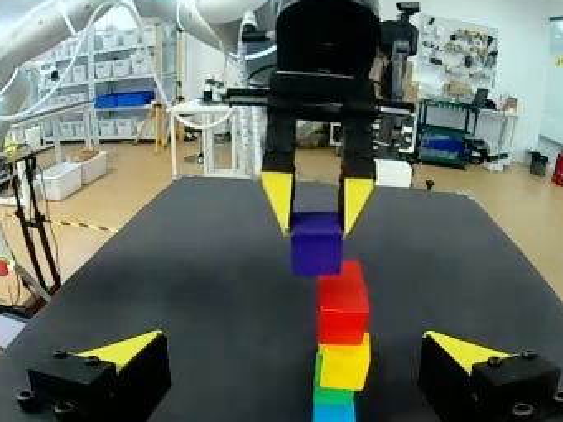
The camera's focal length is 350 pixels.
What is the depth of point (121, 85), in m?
4.20
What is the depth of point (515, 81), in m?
4.03
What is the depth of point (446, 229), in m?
0.60
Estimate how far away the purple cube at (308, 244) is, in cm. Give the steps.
True size ≈ 3.0 cm
Edge pixels: (290, 244), (341, 244)
Size in the image = 341 − 290 = 51 px
Depth = focal length × true size ÷ size in the image = 350 × 3.0 ÷ 51 = 20.6 cm
